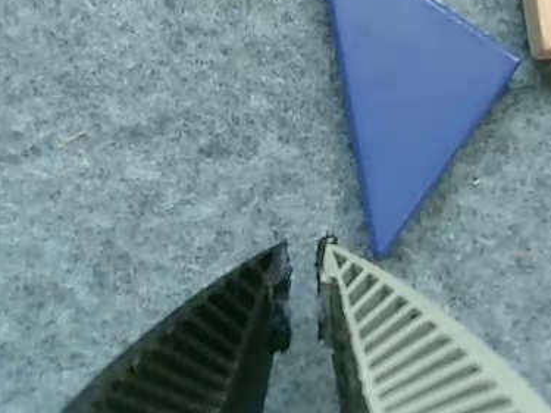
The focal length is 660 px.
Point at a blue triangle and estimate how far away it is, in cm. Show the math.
Position in the image: (422, 74)
Edge pixels: (344, 93), (518, 62)
Size in pixels = √((518 − 344)² + (93 − 62)²) = 177 px
Real size ≈ 3.3 cm
Depth = focal length × real size ÷ size in pixels = 660 × 3.3 ÷ 177 = 12.3 cm
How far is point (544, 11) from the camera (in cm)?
12.6
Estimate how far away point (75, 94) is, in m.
0.14
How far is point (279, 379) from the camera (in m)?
0.13
